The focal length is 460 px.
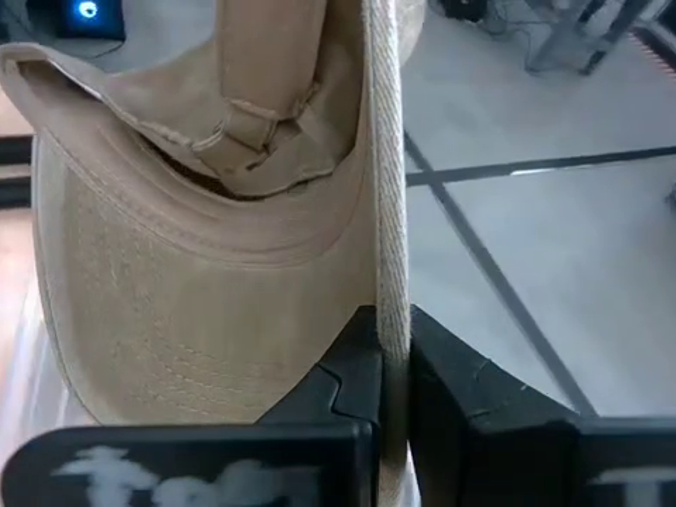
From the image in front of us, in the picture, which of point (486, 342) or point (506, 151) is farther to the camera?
point (506, 151)

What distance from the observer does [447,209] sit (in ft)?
6.513

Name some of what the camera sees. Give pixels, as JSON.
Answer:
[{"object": "held tan hat", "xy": [186, 211]}]

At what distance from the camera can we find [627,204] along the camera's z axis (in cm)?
244.4

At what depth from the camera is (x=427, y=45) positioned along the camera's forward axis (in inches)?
113.36

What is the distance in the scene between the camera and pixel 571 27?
2.907 metres

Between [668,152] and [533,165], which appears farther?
[668,152]

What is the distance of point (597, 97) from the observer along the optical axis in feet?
10.373

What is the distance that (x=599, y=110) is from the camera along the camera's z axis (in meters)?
3.045

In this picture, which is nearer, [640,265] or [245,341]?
[245,341]

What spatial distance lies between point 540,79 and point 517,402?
11.550 feet

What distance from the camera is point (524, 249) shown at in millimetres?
1974

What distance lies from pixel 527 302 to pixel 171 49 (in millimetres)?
1829

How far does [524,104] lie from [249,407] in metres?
3.048

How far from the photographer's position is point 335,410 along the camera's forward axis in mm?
61

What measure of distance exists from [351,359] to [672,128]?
4.057m

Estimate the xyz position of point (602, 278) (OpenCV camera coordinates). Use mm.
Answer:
(1200, 112, 2021)

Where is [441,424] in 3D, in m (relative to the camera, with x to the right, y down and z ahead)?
(0.016, 0.026, 0.069)
